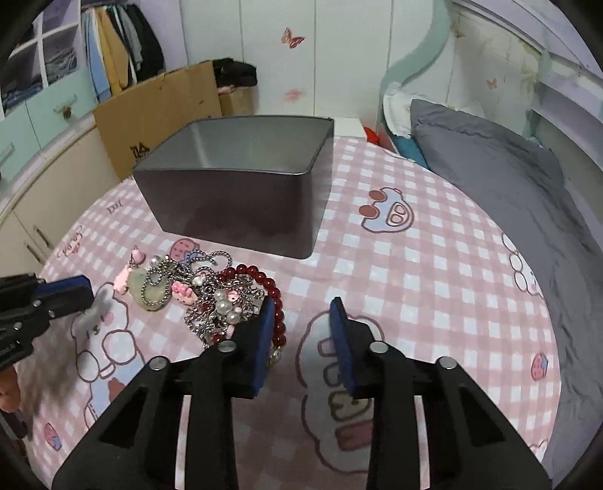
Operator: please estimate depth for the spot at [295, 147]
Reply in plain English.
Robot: It's about 19.6 centimeters away.
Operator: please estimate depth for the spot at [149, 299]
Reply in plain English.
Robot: It's about 13.4 centimeters away.
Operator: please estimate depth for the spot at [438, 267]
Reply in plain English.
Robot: It's about 15.1 centimeters away.
